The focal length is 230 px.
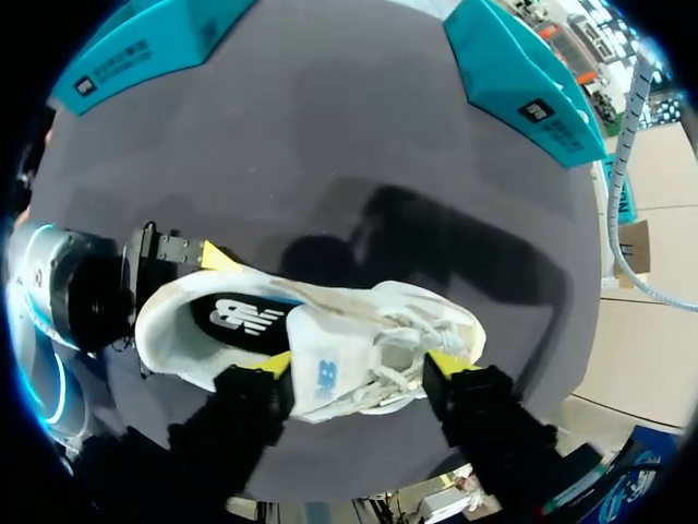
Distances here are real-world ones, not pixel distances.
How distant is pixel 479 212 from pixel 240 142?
29.7 centimetres

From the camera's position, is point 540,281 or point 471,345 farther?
point 540,281

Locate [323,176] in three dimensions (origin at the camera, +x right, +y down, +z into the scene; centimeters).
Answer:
(-4.1, -9.2, 21.3)

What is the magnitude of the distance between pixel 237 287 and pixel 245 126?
0.18 m

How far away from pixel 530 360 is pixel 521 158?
367 mm

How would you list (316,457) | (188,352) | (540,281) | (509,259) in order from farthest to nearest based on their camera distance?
(540,281) → (509,259) → (316,457) → (188,352)

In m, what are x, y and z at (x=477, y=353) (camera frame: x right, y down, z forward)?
(0.106, 0.080, 0.188)

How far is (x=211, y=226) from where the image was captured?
0.602 ft

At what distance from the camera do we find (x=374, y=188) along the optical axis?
22.8cm

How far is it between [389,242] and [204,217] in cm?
19.1

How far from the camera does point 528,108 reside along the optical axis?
9.15 inches

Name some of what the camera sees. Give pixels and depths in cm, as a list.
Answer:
- dark insole [236,319]: 15.8 cm

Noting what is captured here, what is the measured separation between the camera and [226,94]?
0.18 metres

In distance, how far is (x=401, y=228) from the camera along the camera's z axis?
0.779 feet

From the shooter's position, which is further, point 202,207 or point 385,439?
point 385,439

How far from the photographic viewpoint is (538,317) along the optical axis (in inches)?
12.52

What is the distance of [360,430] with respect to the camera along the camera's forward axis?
0.23m

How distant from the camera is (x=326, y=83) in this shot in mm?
210
